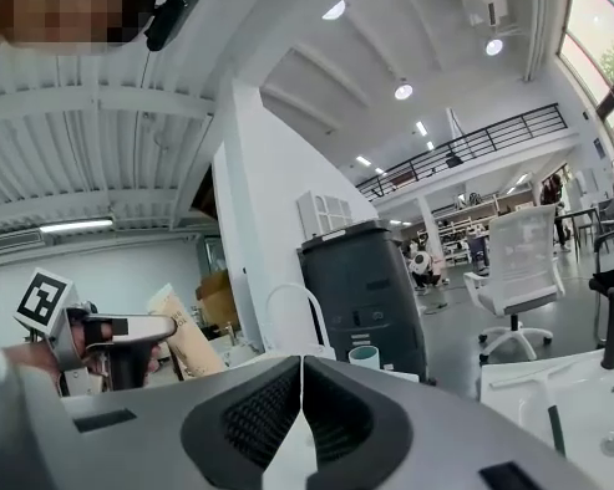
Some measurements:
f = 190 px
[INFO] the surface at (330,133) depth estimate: 20.4 ft
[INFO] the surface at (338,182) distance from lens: 11.0 ft
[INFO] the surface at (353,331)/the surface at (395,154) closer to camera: The surface at (353,331)
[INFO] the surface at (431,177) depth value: 15.2 ft
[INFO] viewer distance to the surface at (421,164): 16.8 ft
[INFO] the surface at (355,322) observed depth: 3.0 ft
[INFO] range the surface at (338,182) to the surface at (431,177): 10.7 ft
